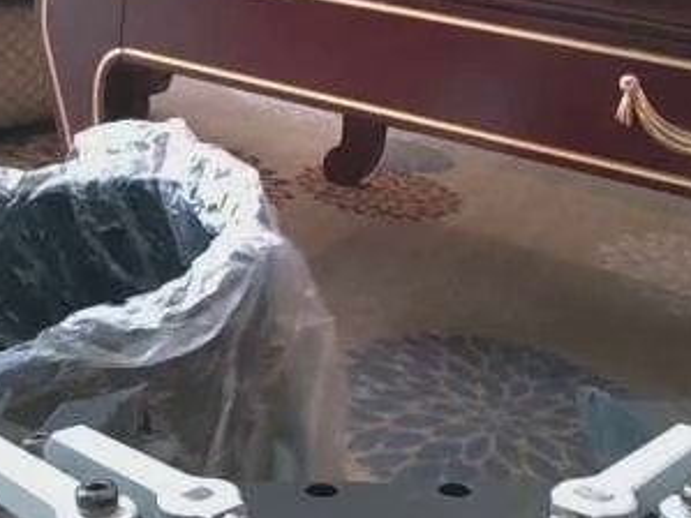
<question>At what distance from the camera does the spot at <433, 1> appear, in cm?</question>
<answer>75.8</answer>
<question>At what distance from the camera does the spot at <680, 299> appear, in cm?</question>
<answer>134.9</answer>
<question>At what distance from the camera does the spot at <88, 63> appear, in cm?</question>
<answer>94.1</answer>
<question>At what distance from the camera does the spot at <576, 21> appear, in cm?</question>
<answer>71.4</answer>
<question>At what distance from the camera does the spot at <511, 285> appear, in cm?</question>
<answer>130.9</answer>
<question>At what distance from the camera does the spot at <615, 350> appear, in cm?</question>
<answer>115.7</answer>
